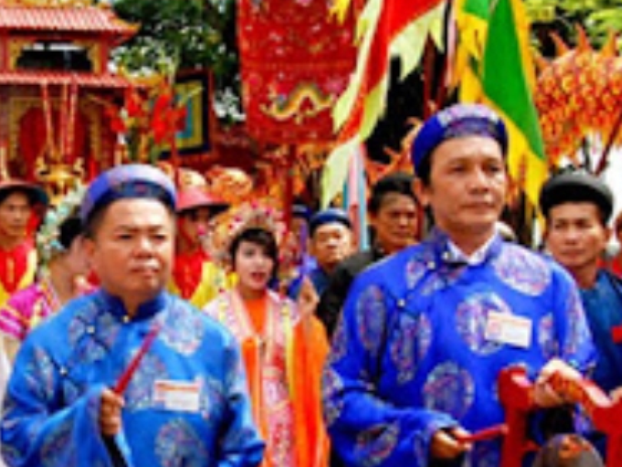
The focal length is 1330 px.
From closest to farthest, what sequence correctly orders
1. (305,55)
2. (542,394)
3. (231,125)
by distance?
(542,394) < (305,55) < (231,125)

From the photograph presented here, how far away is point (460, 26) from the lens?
15.2ft

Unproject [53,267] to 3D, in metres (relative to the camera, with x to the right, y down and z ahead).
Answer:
(-0.91, 0.12, 4.65)

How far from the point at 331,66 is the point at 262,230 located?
3540 mm

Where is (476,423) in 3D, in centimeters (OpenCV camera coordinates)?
(37, 43, 305)

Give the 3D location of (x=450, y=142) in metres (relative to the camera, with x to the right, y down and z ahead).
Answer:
(0.32, -0.21, 3.16)

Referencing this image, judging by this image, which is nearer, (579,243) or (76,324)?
(76,324)

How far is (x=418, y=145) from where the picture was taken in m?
3.27

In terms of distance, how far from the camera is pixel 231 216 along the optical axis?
6.37 metres

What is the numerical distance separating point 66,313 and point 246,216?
2.67 metres

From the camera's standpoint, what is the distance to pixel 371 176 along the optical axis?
343 inches

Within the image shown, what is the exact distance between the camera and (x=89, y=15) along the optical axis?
502 inches

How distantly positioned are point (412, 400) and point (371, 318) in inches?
8.6

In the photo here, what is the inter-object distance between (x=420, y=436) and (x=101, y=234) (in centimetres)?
86

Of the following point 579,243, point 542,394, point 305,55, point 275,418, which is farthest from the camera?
point 305,55

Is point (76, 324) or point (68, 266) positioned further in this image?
point (68, 266)

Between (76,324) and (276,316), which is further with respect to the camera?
(276,316)

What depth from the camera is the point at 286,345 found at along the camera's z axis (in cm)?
542

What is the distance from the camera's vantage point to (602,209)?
4.28 m

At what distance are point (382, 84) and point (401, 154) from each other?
8.93 feet

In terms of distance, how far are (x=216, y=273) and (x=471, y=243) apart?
2.70 meters

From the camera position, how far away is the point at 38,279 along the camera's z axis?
4.82 metres

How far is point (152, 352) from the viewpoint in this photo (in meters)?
3.01
